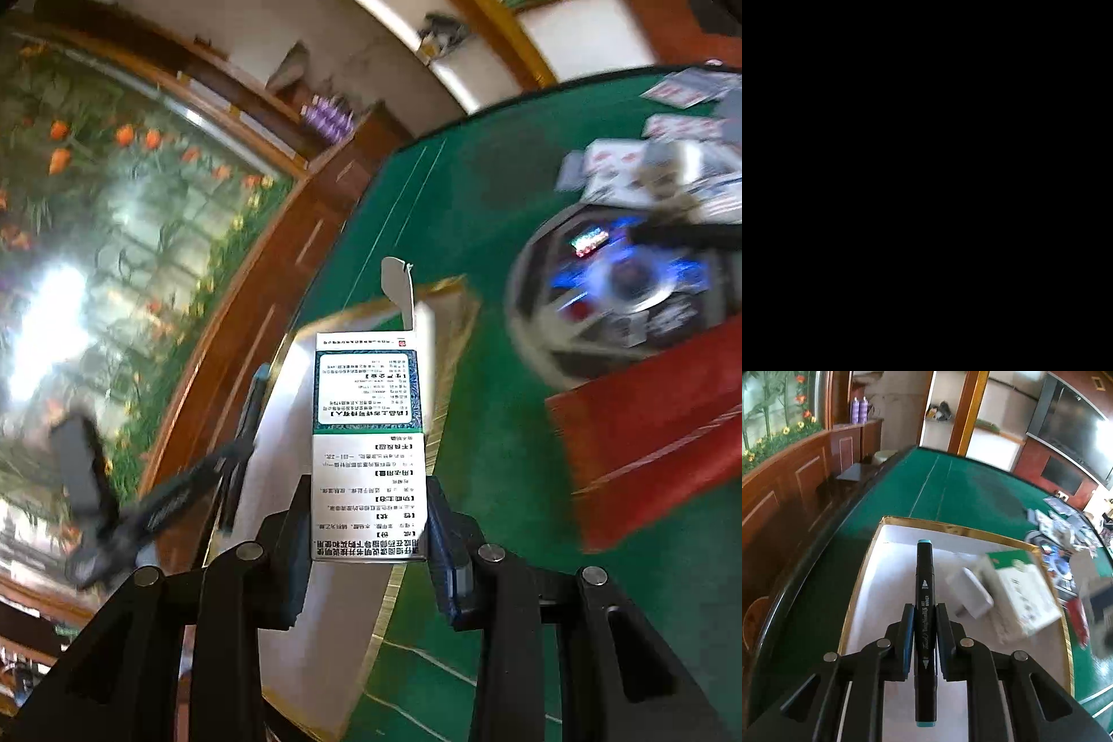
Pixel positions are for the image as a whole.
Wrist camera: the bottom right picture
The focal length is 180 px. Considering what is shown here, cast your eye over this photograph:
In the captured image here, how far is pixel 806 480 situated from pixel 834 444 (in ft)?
1.122

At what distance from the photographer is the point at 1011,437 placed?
1.129 m

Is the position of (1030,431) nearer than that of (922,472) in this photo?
No

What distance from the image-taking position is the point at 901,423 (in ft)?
3.962

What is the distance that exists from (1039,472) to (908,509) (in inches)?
65.62

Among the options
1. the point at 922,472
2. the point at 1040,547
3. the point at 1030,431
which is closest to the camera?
the point at 1040,547

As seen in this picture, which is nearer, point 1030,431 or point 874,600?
point 874,600

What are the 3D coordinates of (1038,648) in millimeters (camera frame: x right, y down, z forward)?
(136, 110, 162)

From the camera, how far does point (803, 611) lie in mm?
155

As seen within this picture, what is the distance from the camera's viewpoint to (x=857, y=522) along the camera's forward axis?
0.252 metres

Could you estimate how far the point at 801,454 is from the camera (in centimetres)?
65.1

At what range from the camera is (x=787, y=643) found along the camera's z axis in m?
0.126

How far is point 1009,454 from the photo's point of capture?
1.255 m

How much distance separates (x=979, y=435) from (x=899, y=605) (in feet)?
5.096

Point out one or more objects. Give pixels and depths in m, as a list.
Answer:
- white charger plug [973, 597]: 0.160 m
- green bench [954, 491]: 0.364 m
- gold-rimmed white tray [954, 527]: 0.218 m
- black art marker [925, 599]: 0.118 m

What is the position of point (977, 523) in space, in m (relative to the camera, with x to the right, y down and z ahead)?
(0.091, -0.059, 0.304)

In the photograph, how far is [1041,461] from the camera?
1.205m

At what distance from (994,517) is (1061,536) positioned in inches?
8.30
